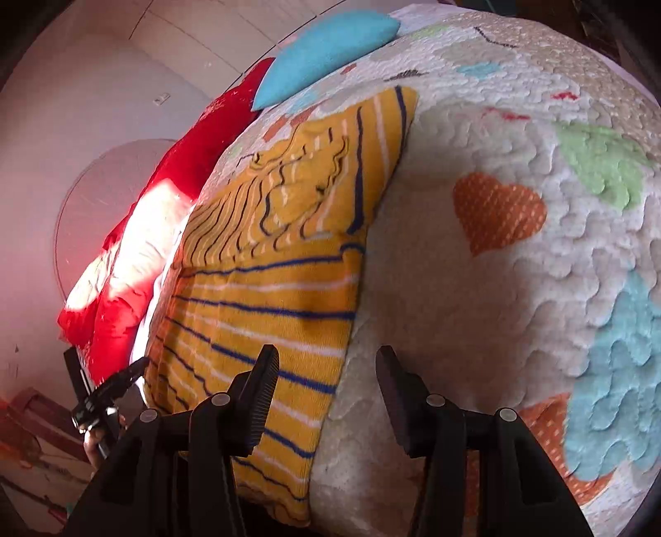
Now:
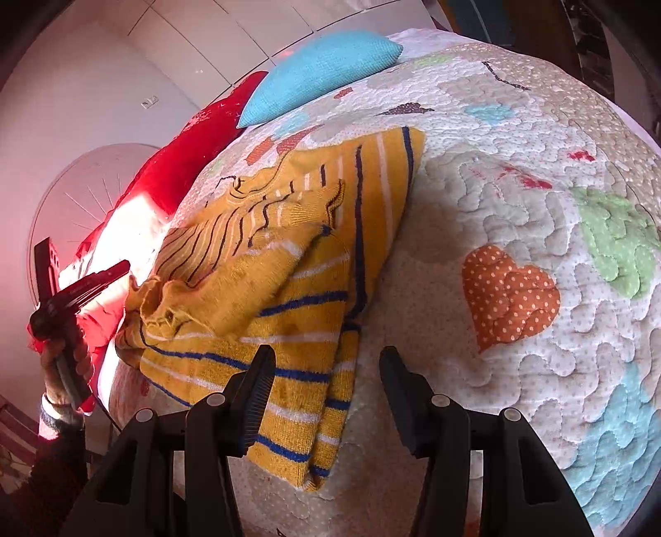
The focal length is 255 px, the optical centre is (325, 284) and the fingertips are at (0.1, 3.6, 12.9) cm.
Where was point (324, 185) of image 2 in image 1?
[331, 143]
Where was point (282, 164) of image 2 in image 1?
[295, 134]
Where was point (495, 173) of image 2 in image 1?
[479, 114]
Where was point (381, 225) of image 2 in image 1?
[379, 165]
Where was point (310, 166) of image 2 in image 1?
[319, 131]
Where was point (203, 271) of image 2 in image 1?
[226, 234]
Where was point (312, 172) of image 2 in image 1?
[321, 135]
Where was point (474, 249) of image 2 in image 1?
[463, 176]
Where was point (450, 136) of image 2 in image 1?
[440, 91]
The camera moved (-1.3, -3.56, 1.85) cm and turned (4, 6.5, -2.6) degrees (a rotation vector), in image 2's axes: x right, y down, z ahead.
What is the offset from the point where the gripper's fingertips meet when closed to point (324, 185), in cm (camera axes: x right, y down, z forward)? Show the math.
In image 1: (331, 143)
Lens distortion: too large to triangulate
Depth ≈ 20.6 cm
Right of the camera ≈ -0.2 cm
Down from the camera ≈ -8.4 cm
From the fingertips = (right, down, depth) - fingertips = (-0.2, -8.4, 20.6) - (0.1, 3.6, 12.9) = (-0.3, -12.0, 7.7) cm
Would the fingertips close on that exact spot? no
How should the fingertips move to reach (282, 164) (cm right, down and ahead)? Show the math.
In image 1: (295, 134)
Lens distortion: too large to triangulate
Depth ≈ 29.7 cm
Right of the camera ≈ -5.5 cm
Down from the camera ≈ -15.4 cm
From the fingertips = (right, down, depth) - fingertips = (-5.5, -15.4, 29.7) - (0.1, 3.6, 12.9) = (-5.6, -19.0, 16.8) cm
Would the fingertips close on that exact spot? no
